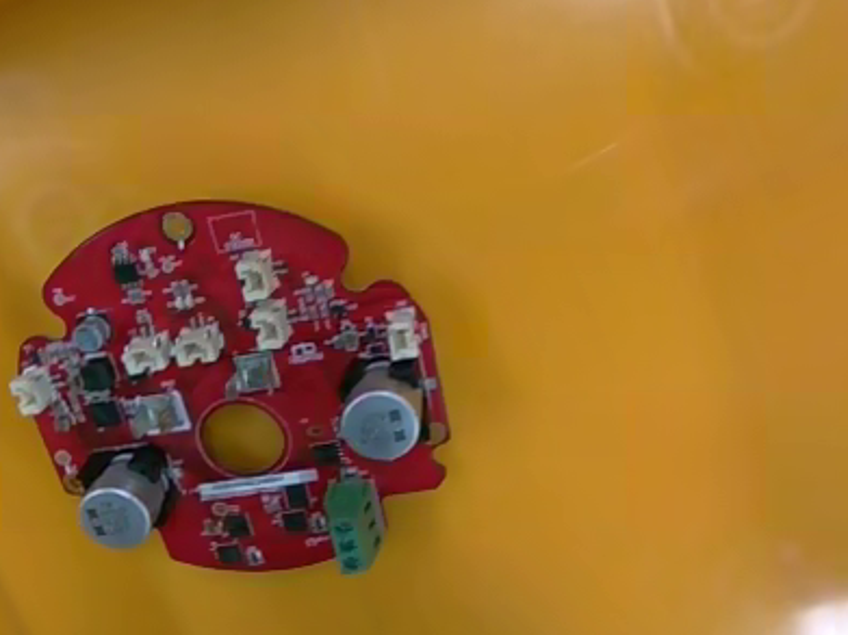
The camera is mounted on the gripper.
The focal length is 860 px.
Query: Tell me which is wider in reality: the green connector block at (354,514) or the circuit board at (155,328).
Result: circuit board
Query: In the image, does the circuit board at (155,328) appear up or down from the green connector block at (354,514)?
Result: up
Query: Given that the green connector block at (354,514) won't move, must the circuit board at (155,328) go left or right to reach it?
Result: right
